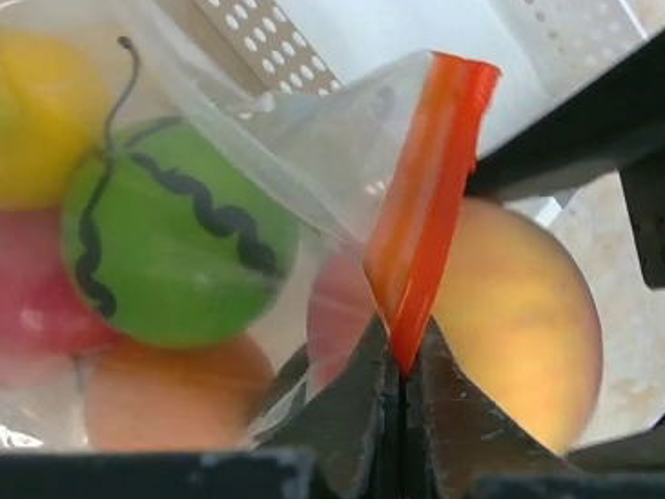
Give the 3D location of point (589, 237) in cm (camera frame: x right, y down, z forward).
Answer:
(19.2, -0.9, 51.7)

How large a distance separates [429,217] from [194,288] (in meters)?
0.129

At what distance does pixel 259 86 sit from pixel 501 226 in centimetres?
27.9

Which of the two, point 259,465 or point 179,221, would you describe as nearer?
point 259,465

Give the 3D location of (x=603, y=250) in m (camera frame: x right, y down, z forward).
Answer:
(0.206, 0.001, 0.523)

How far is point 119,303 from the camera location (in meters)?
0.240

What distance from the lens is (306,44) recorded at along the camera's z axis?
341 millimetres

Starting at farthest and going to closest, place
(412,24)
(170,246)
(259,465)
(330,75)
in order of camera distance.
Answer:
(412,24)
(330,75)
(170,246)
(259,465)

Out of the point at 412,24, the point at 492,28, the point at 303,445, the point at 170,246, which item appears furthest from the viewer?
the point at 492,28

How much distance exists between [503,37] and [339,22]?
13.1cm

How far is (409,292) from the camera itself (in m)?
0.126

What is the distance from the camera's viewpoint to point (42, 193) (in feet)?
0.929

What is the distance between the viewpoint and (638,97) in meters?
0.153

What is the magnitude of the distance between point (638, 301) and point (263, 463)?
1.820 feet

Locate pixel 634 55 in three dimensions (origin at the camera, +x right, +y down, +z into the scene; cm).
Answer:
(6.8, -4.4, 15.3)

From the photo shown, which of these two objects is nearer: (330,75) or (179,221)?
(179,221)

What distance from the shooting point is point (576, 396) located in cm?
15.7

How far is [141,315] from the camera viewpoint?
0.786ft

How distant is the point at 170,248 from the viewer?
0.237m

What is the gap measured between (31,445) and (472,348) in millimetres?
265

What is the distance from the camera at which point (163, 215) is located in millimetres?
239

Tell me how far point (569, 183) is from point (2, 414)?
27.6cm

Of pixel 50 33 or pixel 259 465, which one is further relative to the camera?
pixel 50 33
